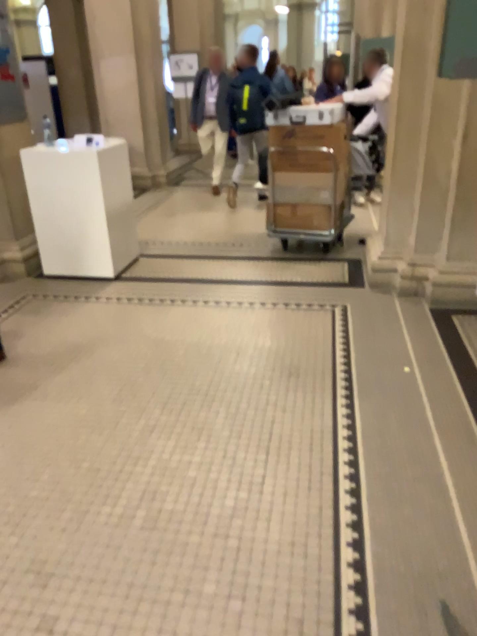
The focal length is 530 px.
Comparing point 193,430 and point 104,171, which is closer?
point 193,430

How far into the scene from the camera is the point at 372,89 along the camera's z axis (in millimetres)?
4277

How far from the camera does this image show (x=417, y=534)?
178cm

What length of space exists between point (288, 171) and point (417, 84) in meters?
1.28

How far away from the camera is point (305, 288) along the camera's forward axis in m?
3.94

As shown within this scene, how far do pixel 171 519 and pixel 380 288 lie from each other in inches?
99.5

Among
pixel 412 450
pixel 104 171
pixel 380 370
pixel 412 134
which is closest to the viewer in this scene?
pixel 412 450

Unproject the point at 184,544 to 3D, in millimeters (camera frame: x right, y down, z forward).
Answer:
(-188, 769, 1772)

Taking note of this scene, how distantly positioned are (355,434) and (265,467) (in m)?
0.44

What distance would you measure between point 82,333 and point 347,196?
8.53 ft

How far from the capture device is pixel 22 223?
14.2 feet

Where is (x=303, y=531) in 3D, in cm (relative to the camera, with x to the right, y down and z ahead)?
(22, 74, 181)

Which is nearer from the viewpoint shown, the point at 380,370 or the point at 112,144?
the point at 380,370

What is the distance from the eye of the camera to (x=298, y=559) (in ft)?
5.59

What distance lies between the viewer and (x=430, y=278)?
3.52m

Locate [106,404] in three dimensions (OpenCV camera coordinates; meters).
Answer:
(-0.64, 0.43, 2.55)

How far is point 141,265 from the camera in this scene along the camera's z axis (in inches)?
175

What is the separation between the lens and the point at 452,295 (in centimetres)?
339

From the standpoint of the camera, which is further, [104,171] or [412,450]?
[104,171]

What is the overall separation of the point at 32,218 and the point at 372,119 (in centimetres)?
291

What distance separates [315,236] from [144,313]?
1.71 metres

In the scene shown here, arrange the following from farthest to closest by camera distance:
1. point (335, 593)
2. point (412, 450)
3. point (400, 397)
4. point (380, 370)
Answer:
point (380, 370), point (400, 397), point (412, 450), point (335, 593)

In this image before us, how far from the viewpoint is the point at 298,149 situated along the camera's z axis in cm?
422
